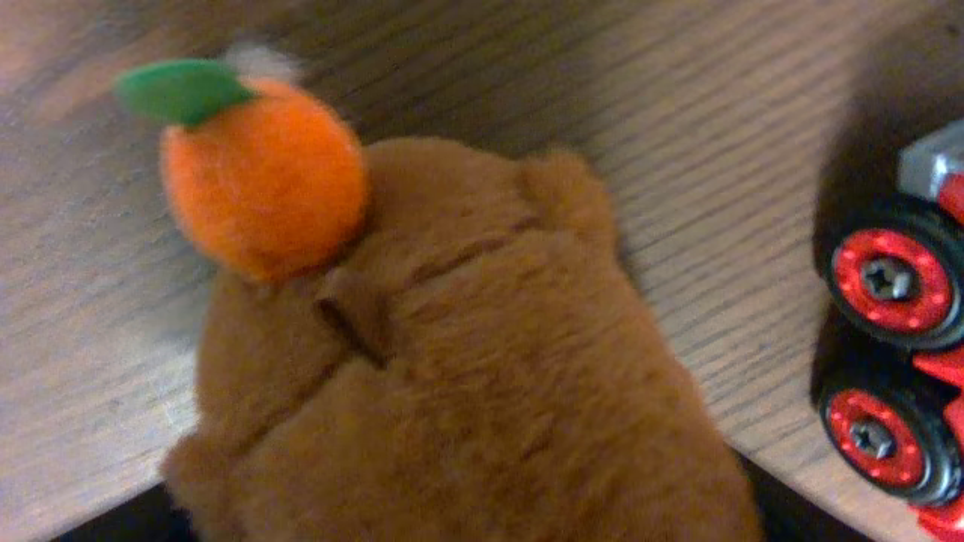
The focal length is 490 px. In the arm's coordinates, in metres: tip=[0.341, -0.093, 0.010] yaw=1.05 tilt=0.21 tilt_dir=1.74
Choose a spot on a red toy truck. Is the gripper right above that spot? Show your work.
Red toy truck: pixel (892, 258)
Where the gripper would land: (460, 383)
Error right in the picture ≈ 0.089 m
Error up in the picture ≈ 0.035 m
Picture right, in the arm's axes = (cos(yaw), sin(yaw)) = (cos(1.05), sin(1.05)) = (0.498, 0.867)
Picture up, in the arm's axes = (-sin(yaw), cos(yaw)) = (-0.867, 0.498)
Move = error right × picture right + error up × picture up = 0.089 × (0.498, 0.867) + 0.035 × (-0.867, 0.498) = (0.014, 0.095) m
Goal = tip + move = (0.341, -0.093) + (0.014, 0.095) = (0.355, 0.002) m
Distance to move = √(0.014² + 0.095²) = 0.096 m
Lined up (within 0.02 m)? 0.096 ≥ 0.02, so no
